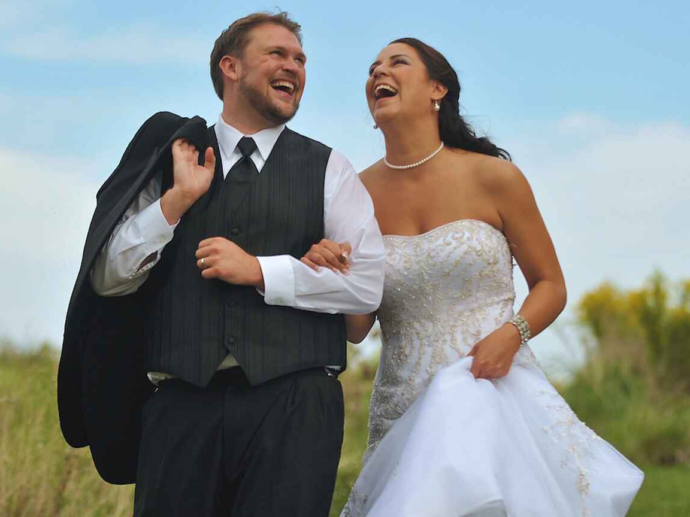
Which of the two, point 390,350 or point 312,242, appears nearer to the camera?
point 312,242

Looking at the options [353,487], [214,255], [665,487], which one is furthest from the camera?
[665,487]

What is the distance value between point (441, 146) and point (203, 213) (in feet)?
4.47

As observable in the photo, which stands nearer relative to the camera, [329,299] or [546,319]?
[329,299]

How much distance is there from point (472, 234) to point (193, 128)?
126 centimetres

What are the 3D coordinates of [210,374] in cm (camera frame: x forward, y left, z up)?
(319, 43, -37)

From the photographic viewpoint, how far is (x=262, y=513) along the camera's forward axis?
3197 mm

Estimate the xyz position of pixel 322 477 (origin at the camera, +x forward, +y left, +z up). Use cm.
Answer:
(327, 7, -71)

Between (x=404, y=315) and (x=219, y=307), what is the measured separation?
112 centimetres

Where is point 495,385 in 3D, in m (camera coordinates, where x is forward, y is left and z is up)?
(3.89, -0.58, -0.49)

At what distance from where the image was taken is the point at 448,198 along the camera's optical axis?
4141 millimetres

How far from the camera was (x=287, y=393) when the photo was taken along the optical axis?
10.6 feet

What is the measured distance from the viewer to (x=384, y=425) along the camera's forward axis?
412 cm

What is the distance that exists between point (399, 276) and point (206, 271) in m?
1.13

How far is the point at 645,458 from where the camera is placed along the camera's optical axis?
10912 millimetres

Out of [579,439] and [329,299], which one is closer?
[329,299]

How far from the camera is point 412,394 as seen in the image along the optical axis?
4033mm

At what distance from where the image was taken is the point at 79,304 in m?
3.43

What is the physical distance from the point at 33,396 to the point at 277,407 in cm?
372

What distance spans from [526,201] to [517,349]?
616 millimetres

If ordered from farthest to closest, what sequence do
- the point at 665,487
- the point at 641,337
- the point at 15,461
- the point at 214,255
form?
the point at 641,337, the point at 665,487, the point at 15,461, the point at 214,255

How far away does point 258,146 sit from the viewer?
3.43m

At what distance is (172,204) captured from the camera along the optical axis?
3.20 m
